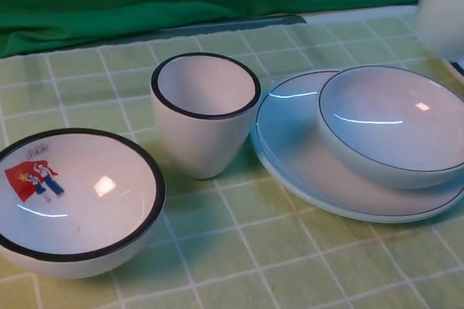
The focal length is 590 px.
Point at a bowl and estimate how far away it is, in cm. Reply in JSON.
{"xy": [69, 187], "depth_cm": 40.8}
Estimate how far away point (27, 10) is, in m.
0.540
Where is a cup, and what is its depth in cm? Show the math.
Pixel: (205, 90)
Edges: (205, 53), (205, 178)
Span in pixels = 178 - 53 = 125 px
True span ≈ 9.2 cm
Distance from the camera = focal length * true span / span in pixels = 590 * 9.2 / 125 = 43.4 cm
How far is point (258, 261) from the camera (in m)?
0.402
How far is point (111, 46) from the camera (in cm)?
55.4
